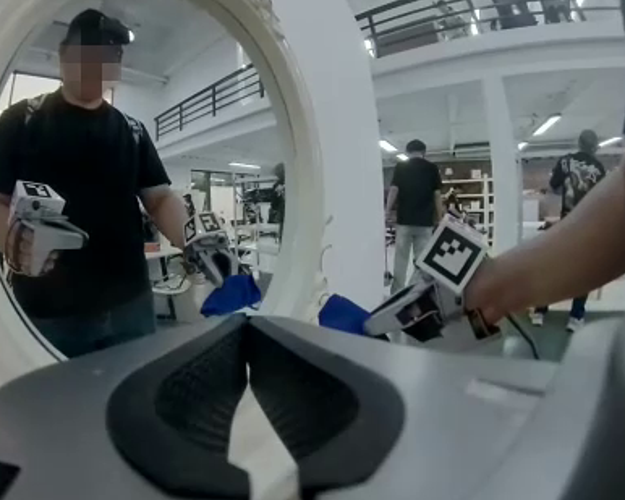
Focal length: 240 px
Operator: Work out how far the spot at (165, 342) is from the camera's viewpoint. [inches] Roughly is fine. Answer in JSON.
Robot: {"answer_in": 3}
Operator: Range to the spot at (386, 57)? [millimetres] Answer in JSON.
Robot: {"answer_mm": 2448}
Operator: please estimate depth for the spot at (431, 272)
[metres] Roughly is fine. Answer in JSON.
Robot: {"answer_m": 0.31}
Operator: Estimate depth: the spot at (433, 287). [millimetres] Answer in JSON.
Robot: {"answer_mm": 318}
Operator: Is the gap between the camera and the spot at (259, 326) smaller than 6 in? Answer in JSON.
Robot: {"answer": true}
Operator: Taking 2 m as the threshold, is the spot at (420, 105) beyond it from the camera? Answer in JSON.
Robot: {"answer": true}
